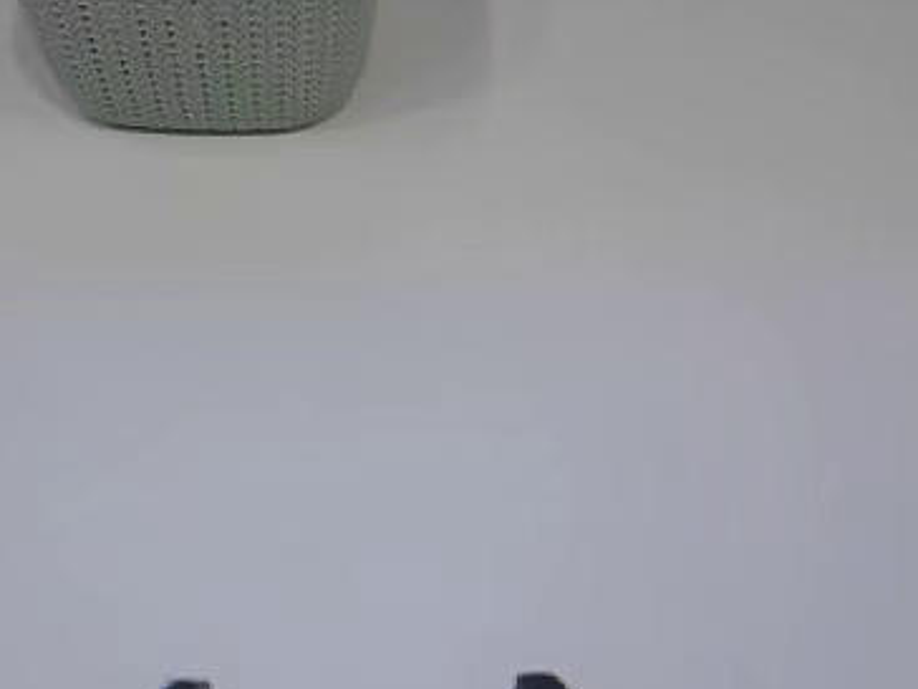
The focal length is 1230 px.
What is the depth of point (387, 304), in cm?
46.7
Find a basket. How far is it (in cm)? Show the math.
Location: (190, 26)
Opposite edges: (26, 16), (374, 16)
Apparent size = 374 − 26 = 348 px
True size ≈ 13.7 cm
Depth = focal length × true size ÷ apparent size = 1230 × 13.7 ÷ 348 = 48.4 cm
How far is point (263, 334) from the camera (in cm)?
45.7
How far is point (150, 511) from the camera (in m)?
0.408
